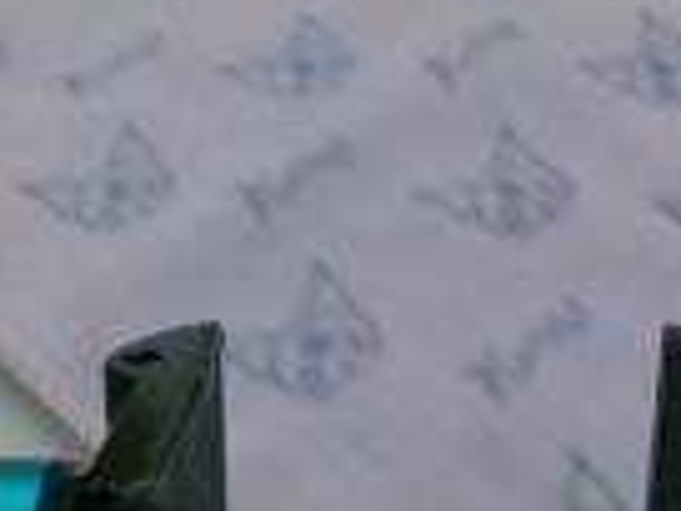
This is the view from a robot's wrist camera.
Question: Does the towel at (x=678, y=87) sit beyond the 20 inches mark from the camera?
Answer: Nope

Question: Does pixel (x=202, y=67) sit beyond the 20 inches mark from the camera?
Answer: Nope

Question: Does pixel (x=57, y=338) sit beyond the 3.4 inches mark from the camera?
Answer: Yep

